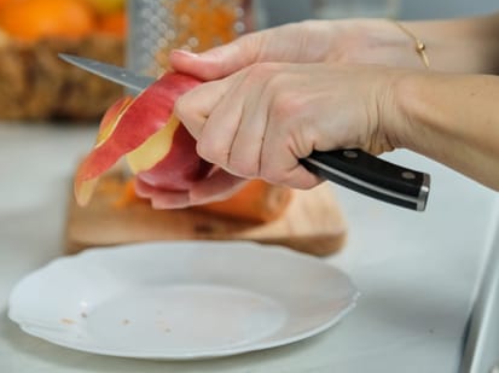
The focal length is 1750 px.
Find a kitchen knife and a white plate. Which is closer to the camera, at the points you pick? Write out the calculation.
Kitchen knife: pixel (317, 162), depth ≈ 102.0 cm
White plate: pixel (180, 299), depth ≈ 114.0 cm
Comparison: 102.0 < 114.0
Answer: kitchen knife
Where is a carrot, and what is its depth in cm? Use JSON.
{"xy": [236, 205], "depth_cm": 125.2}
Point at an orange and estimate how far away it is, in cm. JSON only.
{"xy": [47, 16], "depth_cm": 166.9}
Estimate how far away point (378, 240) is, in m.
1.270
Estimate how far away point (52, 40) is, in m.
1.618
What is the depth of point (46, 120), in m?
1.698
